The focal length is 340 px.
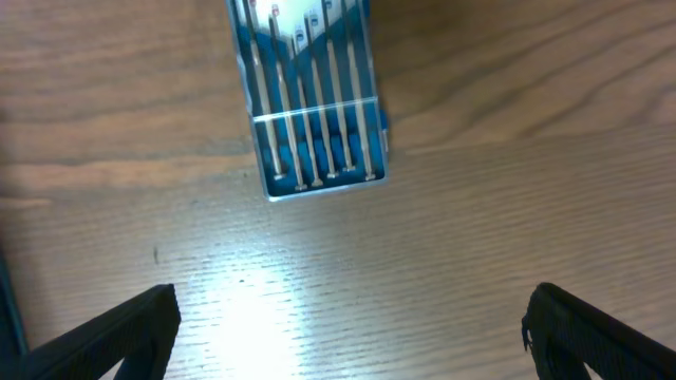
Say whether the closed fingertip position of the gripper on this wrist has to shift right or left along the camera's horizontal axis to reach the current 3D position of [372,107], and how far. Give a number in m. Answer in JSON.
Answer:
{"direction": "right", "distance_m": 0.021}

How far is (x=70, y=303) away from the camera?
0.21 metres

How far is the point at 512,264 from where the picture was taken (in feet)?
0.70

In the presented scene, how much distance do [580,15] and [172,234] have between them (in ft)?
0.88

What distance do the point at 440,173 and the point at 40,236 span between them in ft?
0.81

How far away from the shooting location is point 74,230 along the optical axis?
20.7 centimetres

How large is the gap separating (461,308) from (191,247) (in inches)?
6.82

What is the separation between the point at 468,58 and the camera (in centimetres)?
19.4

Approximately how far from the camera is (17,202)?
204 mm

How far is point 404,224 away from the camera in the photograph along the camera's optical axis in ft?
0.69

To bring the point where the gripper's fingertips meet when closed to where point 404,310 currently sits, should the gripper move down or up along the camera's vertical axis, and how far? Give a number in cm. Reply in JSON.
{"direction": "down", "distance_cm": 4.3}

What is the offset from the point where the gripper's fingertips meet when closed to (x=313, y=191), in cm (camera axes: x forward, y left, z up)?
(10.0, 1.2, 3.3)

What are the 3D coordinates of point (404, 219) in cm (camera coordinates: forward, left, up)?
(20.8, -4.2, -1.9)

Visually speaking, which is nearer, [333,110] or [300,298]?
[333,110]

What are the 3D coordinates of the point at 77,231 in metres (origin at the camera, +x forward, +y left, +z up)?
(0.207, 0.157, -0.026)

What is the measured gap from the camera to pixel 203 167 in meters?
0.20

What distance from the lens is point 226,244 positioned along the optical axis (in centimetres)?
21.0

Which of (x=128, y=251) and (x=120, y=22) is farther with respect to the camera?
(x=128, y=251)

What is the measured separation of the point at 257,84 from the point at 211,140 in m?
0.04

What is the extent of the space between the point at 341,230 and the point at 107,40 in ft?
0.56

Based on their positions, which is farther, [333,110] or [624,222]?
[624,222]

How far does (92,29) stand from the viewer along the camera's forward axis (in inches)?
7.47

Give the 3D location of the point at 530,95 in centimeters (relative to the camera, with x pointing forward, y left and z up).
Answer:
(19.8, -11.4, 5.4)

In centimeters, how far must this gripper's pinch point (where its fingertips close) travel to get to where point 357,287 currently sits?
12.4

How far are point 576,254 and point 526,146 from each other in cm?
7.7
